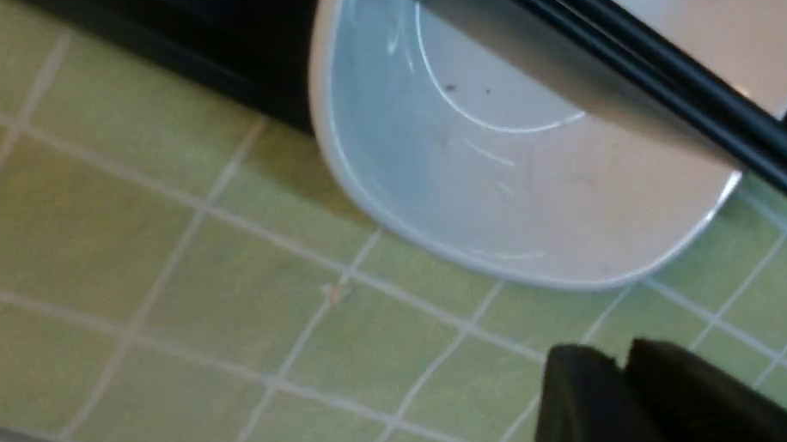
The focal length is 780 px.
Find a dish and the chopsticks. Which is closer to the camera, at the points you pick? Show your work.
Dish: pixel (497, 160), depth ≈ 20.5 cm
Chopsticks: pixel (591, 27), depth ≈ 18.5 cm
Comparison: 18.5 < 20.5
Closer to the camera: chopsticks
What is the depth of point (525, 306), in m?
0.242
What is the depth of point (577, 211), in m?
0.212
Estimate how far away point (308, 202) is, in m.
0.204
